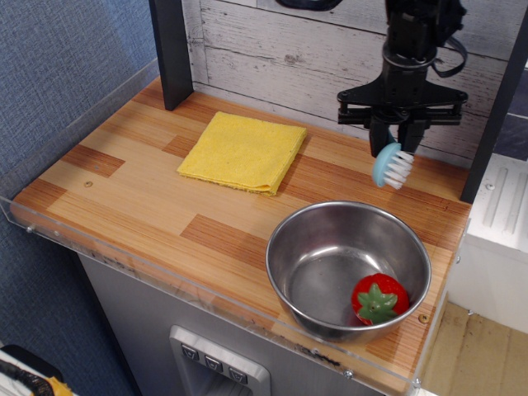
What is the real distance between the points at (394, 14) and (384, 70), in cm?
6.9
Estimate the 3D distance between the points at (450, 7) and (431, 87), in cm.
8.8
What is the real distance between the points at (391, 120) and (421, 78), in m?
0.054
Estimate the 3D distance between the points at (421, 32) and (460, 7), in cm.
3.3
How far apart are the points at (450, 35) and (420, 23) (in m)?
0.034
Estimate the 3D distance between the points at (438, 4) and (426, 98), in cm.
9.9
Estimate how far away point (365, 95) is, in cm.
41.8
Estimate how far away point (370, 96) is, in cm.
41.7
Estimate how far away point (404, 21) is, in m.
0.351
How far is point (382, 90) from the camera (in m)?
0.420
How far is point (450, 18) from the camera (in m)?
0.345
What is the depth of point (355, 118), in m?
0.434
